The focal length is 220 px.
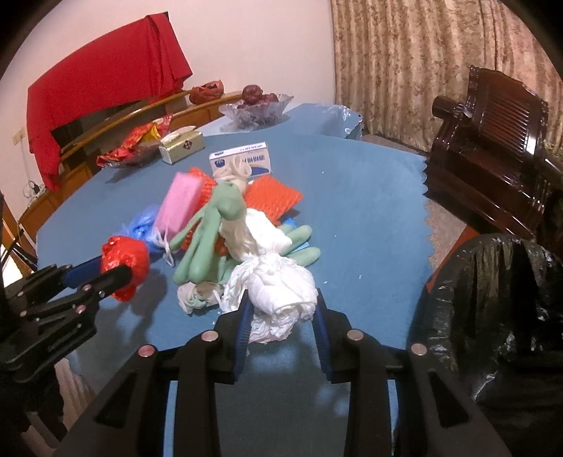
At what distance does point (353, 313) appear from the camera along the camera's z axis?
178 millimetres

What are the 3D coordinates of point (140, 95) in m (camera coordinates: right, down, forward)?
(-0.895, -0.915, 0.918)

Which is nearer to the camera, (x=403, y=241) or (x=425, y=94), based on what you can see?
(x=403, y=241)

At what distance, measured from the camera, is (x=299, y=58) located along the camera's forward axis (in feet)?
5.272

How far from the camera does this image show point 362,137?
1902mm

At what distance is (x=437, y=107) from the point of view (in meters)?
0.748

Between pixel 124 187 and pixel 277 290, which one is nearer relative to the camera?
pixel 277 290

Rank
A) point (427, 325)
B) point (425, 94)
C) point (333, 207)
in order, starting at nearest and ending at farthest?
point (427, 325) < point (333, 207) < point (425, 94)

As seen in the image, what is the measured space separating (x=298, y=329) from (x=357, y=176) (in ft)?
0.904

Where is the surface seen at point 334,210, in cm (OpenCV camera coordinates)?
(7.0, -3.9, 28.4)

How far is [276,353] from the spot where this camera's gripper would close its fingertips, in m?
0.065

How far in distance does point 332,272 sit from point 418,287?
0.306 ft

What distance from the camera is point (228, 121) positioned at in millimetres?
813

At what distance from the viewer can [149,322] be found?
0.615 ft

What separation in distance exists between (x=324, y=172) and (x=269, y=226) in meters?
0.226

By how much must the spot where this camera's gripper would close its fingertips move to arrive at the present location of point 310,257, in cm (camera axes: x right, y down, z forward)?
(2.8, -1.8, 8.6)

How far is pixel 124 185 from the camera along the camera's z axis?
0.493m

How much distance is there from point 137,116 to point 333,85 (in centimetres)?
208.8

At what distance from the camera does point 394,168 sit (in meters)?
0.349

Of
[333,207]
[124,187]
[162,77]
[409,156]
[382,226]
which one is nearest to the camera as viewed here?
[382,226]

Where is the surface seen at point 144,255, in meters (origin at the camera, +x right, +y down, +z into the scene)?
(-0.123, 0.014, 0.166)

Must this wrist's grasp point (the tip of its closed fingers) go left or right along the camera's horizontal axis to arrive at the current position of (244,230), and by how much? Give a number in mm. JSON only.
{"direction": "left", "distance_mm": 32}

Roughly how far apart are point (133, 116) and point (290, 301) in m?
1.372

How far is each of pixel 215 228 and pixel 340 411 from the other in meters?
0.179

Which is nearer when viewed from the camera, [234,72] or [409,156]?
[409,156]

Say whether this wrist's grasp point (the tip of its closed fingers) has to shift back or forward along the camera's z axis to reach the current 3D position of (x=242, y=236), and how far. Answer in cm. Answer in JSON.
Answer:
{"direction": "forward", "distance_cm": 4.5}

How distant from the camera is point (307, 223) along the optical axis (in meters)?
0.272
